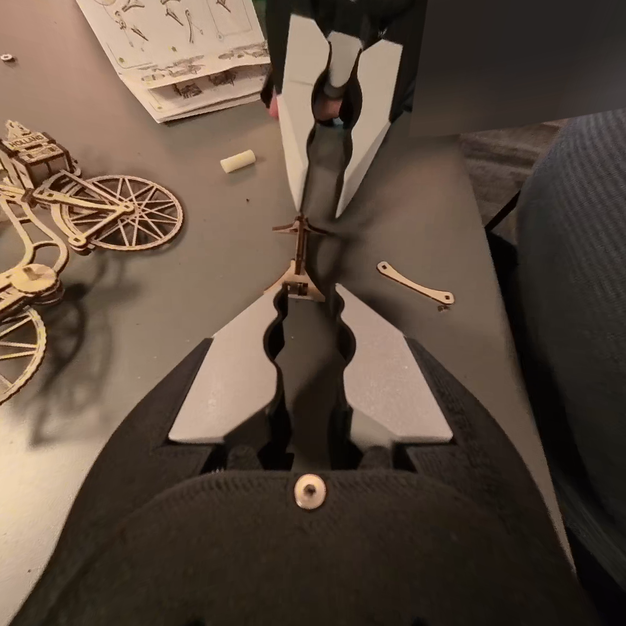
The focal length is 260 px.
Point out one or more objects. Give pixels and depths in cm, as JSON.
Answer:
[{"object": "built wooden bicycle", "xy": [101, 216], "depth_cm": 17.1}, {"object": "small dark wooden sub-assembly", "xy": [298, 257], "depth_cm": 16.3}, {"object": "grey table", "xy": [203, 321], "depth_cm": 16.1}, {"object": "small cream cylinder", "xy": [238, 161], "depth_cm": 21.1}, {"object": "flat curved wooden link", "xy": [415, 283], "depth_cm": 18.7}]

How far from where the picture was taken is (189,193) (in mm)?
201

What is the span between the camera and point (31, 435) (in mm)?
128

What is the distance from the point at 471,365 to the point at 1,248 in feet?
1.006

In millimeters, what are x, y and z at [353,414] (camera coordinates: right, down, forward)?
(11, 27, 70)

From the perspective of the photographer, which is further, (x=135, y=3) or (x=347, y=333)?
(x=135, y=3)

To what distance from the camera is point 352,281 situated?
0.183 m

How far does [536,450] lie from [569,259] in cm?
10.7

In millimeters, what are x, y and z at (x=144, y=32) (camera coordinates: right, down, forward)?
(-160, -266, 249)

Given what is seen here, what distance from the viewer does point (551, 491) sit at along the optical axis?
0.140m

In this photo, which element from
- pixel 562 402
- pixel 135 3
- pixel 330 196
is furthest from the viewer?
pixel 135 3

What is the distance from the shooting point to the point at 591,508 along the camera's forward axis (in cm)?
13.8

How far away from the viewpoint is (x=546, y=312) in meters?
0.155

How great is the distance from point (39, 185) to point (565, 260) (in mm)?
313

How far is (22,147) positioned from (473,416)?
25.3cm

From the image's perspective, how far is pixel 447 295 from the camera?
182 mm

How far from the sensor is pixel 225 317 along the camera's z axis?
0.163m

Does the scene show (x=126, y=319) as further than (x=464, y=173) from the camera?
No
